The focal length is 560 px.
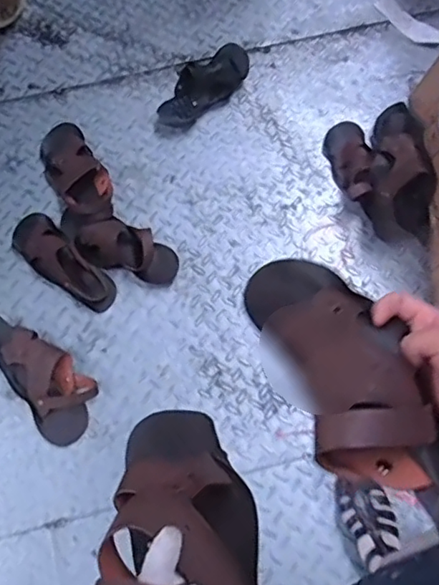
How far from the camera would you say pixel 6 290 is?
1.201 meters

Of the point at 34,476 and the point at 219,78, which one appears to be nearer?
the point at 34,476

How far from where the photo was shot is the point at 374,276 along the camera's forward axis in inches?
47.83

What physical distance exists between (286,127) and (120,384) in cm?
68.8

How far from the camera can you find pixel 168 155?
127.7cm

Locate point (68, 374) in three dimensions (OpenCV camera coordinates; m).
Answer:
(-0.296, 0.148, 1.121)

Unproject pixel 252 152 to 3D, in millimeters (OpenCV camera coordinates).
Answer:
(75, -337, 1283)

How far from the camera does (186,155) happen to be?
4.189ft

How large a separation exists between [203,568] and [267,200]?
0.923m

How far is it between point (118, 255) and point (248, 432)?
44.3cm

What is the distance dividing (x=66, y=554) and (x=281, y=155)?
909 mm

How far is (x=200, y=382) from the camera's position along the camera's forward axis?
1.159 metres

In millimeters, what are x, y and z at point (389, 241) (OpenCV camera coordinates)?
(367, -121, 1229)

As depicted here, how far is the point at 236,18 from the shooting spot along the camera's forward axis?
53.22 inches

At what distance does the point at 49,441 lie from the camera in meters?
1.129

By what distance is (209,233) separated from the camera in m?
1.237

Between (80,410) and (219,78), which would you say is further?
(219,78)

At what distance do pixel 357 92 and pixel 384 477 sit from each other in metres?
1.110

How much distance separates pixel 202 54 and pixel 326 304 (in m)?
1.059

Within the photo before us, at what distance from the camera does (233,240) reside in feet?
4.052
